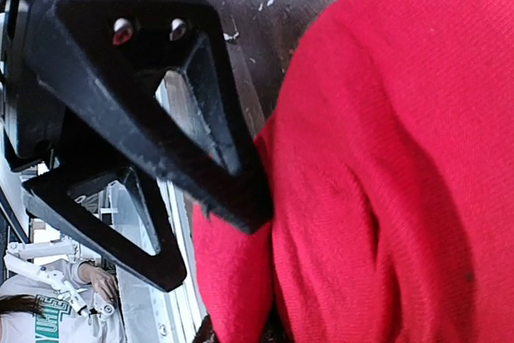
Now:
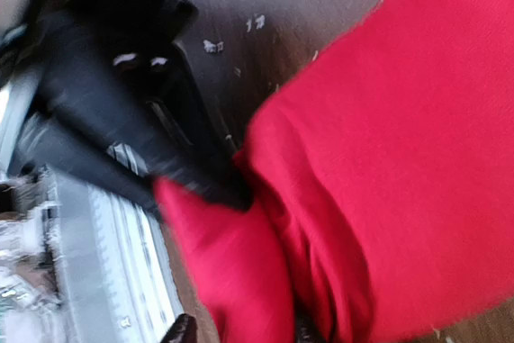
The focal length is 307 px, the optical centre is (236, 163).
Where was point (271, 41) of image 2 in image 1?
[282, 23]
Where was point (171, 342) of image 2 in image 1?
on the gripper
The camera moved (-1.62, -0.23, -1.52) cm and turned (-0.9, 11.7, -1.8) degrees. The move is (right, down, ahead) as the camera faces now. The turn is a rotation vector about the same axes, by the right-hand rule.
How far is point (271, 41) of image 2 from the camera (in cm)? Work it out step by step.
Same point in image 1: (282, 23)
Lens distortion: too large to triangulate
Depth by eye ≈ 11.3 cm
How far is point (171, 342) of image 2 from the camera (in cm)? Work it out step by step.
Same point in image 1: it moves with the camera, so can't triangulate
Depth by eye ≈ 7.2 cm
